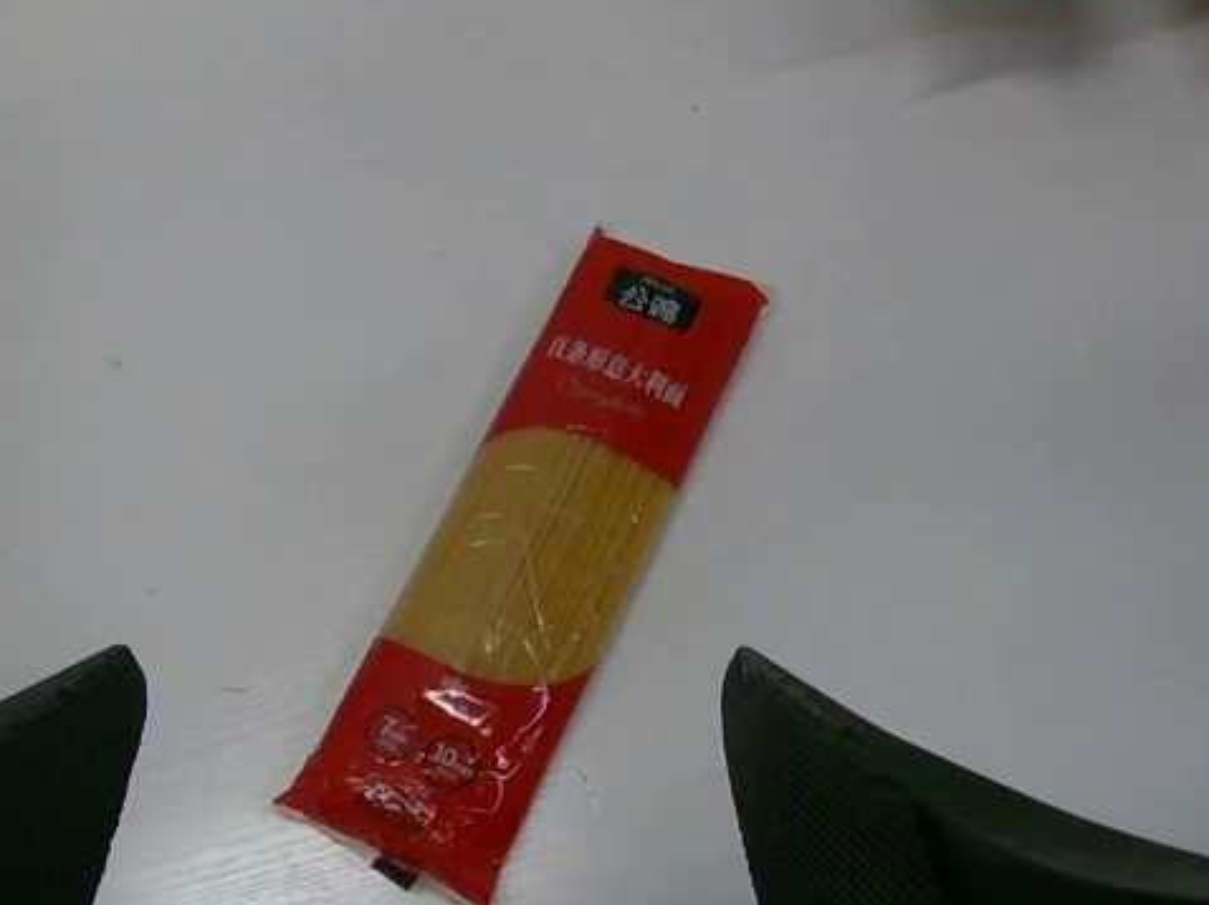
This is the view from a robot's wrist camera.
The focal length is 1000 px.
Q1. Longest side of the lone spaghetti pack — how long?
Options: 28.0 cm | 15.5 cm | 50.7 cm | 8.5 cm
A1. 28.0 cm

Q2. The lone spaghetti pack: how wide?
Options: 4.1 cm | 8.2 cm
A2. 8.2 cm

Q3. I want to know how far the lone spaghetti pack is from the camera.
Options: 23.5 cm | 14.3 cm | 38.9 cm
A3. 38.9 cm

